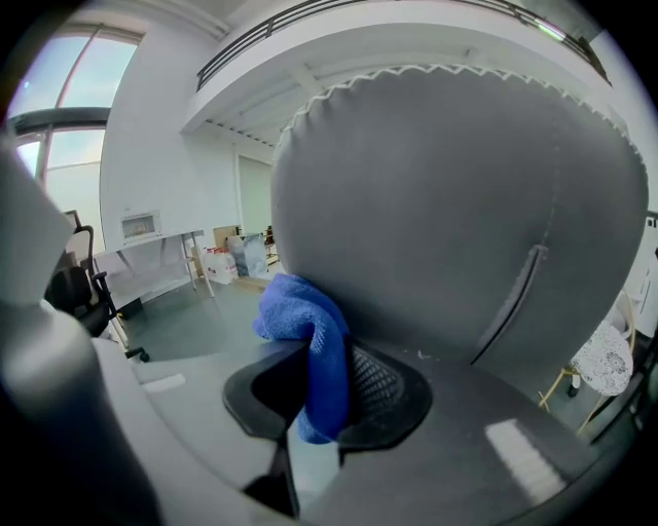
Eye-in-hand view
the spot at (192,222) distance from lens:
2.02 m
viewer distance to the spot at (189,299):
1.40 m
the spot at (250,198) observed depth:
3.18 m
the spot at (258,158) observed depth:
3.06 m
